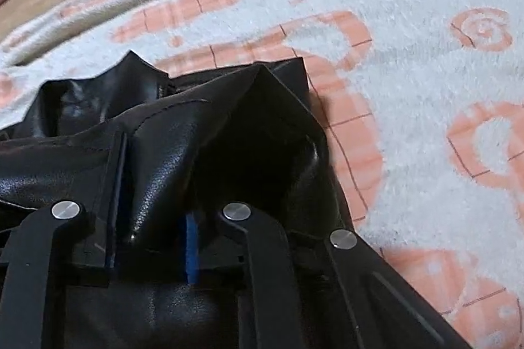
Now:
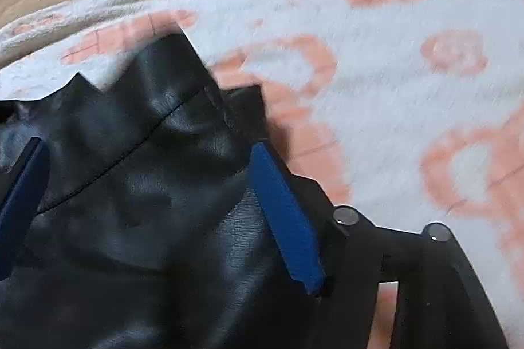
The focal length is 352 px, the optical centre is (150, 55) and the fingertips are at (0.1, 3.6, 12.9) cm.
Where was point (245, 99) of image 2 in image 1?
[289, 72]
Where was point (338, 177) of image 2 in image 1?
[373, 144]
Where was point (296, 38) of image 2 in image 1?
[334, 14]
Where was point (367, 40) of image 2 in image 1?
[400, 16]
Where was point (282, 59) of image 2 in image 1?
[322, 34]
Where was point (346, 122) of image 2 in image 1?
[380, 94]
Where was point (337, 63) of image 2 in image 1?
[372, 38]
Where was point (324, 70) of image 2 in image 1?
[360, 44]
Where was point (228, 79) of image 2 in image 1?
[272, 53]
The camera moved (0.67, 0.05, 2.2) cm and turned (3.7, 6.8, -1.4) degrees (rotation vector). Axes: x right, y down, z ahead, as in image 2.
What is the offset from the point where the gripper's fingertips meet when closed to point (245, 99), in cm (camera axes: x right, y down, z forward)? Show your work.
Same point in image 1: (289, 72)
Lens distortion: small
Corrected for the turn = (289, 72) rotated by (-3.7, -6.8, 1.4) degrees = (243, 97)
Disparity in x = 243 - 245 = -2 px, too small to triangulate
Estimated depth ≈ 22.6 cm
Right of the camera ≈ 6.3 cm
Down from the camera ≈ 3.0 cm
From the fingertips = (right, down, depth) - fingertips = (6.3, 3.0, 22.6) - (0.1, 3.6, 12.9) = (6.2, -0.6, 9.7) cm
Is that point where the fingertips would close? no
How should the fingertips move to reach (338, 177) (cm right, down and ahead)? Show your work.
Same point in image 1: (373, 144)
Lens distortion: too large to triangulate
Estimated depth ≈ 19.5 cm
Right of the camera ≈ 12.2 cm
Down from the camera ≈ 7.9 cm
From the fingertips = (right, down, depth) - fingertips = (12.2, 7.9, 19.5) - (0.1, 3.6, 12.9) = (12.1, 4.3, 6.6) cm
Is that point where the fingertips would close? no
